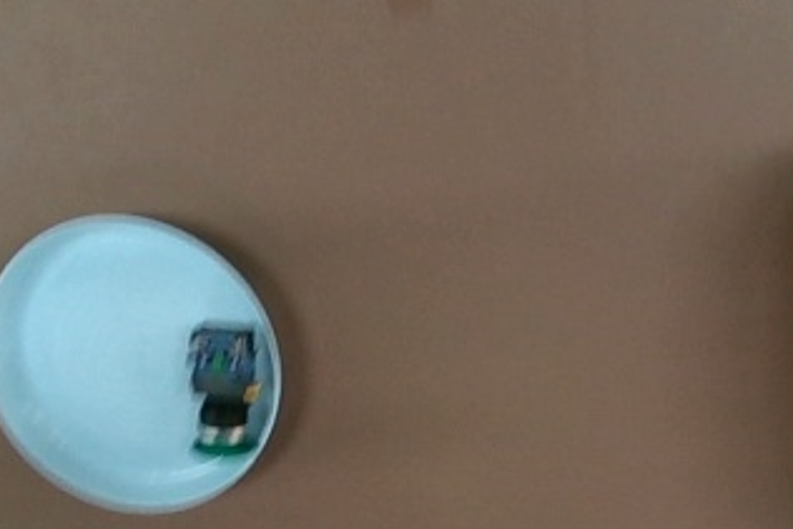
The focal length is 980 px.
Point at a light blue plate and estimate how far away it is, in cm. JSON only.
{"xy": [91, 314], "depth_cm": 59.4}
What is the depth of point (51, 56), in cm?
54.7
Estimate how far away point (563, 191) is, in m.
0.551
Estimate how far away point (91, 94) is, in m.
0.552
